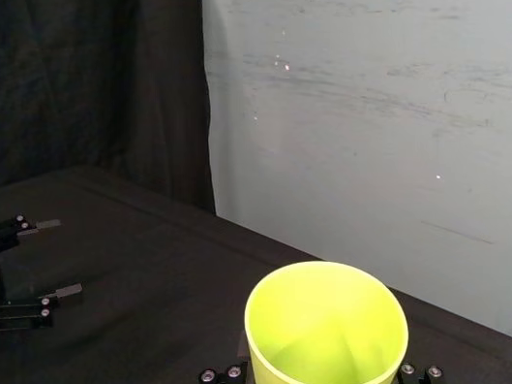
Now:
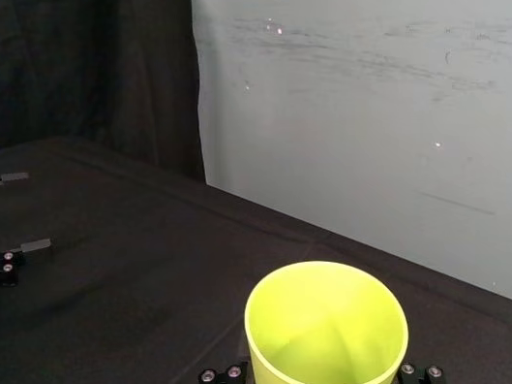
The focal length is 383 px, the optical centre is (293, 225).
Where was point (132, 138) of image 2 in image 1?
[145, 166]
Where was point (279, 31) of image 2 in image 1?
[286, 67]
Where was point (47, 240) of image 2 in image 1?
[79, 285]
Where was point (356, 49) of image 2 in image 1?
[360, 86]
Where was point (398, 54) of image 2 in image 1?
[399, 92]
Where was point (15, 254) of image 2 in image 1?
[51, 299]
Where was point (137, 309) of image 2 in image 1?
[156, 344]
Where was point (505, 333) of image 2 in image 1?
[499, 368]
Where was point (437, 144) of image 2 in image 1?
[438, 177]
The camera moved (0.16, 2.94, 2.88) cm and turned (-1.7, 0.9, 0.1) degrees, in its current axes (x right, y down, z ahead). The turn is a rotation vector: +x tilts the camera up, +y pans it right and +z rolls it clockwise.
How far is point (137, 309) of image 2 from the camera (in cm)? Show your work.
Match in image 1: (156, 344)
Lens distortion: small
Without the rotation = (156, 344) rotated by (1.7, -0.9, -0.1) degrees = (151, 333)
Shift in y = 333 - 309 = 24 px
Pixels from centre = 333 - 225 = 108 px
Depth = (focal length × move down - pixels from centre × move ahead) / shift = (383 × 2.94 - 108 × 2.88) / 24 = (1126.02 - 311.04) / 24 = 814.98 / 24 = 34.0 cm
